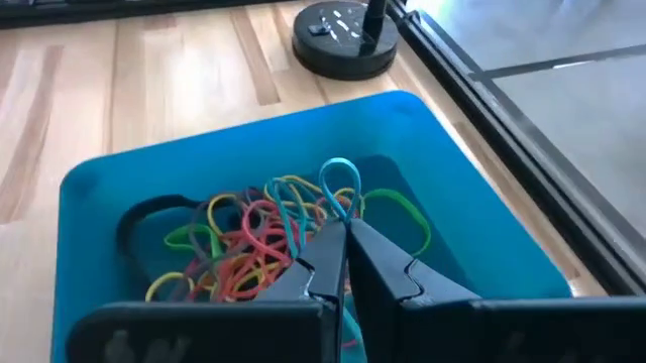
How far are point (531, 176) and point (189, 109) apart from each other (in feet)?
1.099

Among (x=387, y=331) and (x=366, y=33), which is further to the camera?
(x=366, y=33)

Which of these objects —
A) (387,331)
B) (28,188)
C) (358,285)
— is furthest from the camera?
(28,188)

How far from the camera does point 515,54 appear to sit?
6.677 ft

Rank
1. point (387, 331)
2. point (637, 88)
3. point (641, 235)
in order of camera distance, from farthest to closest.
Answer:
point (637, 88), point (641, 235), point (387, 331)

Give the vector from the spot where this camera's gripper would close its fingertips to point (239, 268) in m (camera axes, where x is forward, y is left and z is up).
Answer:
(0.096, 0.061, -0.037)

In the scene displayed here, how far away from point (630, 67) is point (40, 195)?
2.872 m

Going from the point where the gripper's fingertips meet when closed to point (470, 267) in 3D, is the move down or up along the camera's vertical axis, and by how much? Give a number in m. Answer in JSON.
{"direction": "down", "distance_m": 0.047}

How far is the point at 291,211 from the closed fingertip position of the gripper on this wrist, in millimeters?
149

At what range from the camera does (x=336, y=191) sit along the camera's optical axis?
11.24 inches

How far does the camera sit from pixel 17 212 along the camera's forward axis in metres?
0.254

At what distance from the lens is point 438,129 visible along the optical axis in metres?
0.250

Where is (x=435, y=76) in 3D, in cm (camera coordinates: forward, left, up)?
(38.6, -13.6, 12.4)

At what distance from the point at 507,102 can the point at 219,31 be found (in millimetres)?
1774

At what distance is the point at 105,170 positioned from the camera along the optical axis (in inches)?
8.46

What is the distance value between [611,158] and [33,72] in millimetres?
2095

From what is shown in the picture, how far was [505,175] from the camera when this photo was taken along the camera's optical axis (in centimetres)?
30.8

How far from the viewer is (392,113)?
0.912ft

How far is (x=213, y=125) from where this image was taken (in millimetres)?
322

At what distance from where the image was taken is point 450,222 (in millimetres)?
257

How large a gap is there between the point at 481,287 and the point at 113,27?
492 mm

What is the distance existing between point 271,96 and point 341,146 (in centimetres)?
11.3

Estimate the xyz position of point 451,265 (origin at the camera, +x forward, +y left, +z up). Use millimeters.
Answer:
(251, -101, -65)

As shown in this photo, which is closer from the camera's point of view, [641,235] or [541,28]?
[641,235]

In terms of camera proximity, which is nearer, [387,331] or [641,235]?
[387,331]

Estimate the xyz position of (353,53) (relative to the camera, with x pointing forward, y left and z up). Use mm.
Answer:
(362, -37, 140)

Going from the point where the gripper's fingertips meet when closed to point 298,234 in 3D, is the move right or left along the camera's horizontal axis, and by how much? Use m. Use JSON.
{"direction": "left", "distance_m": 0.025}
